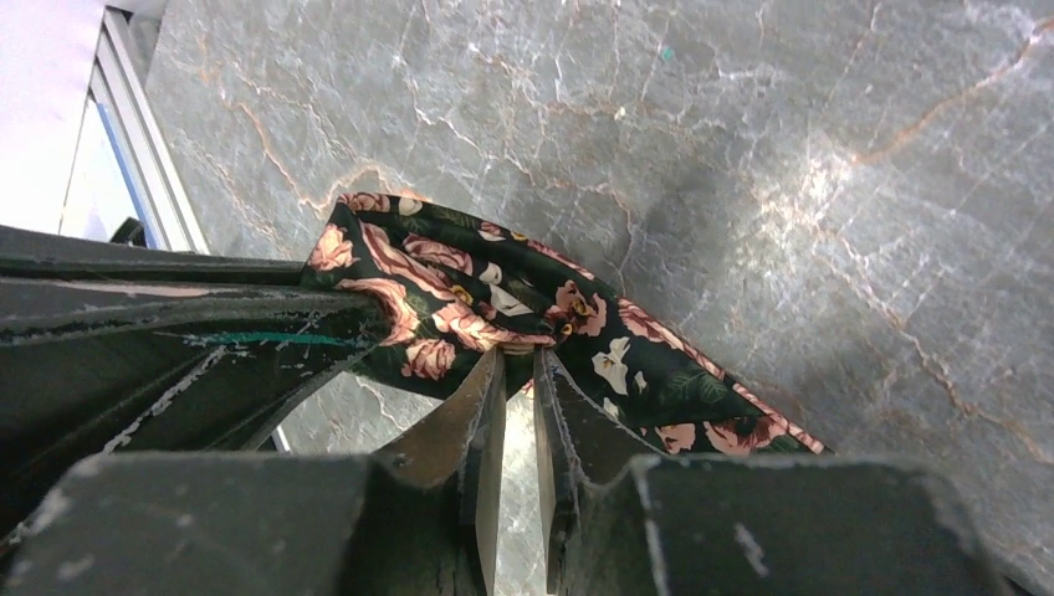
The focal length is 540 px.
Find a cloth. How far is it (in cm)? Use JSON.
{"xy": [477, 291], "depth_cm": 13.9}
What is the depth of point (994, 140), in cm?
10.0
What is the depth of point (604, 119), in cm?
15.0
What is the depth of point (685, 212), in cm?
13.8
